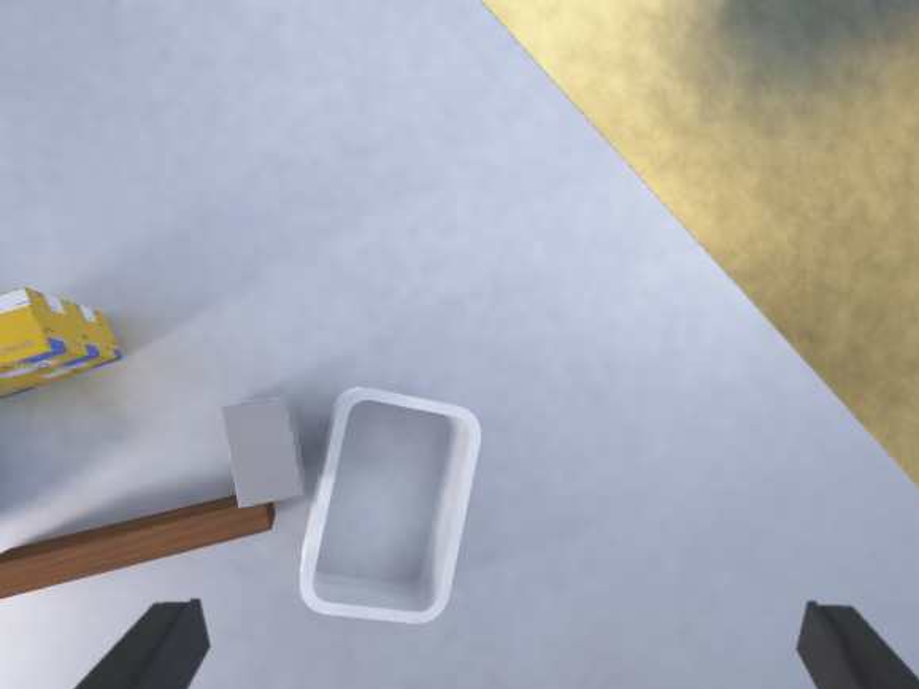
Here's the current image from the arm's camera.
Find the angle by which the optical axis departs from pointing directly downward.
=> 13°
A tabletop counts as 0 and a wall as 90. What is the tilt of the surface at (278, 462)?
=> 0°
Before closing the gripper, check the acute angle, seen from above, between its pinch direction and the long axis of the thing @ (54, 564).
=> 12°
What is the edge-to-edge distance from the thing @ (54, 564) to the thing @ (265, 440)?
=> 0.5 cm
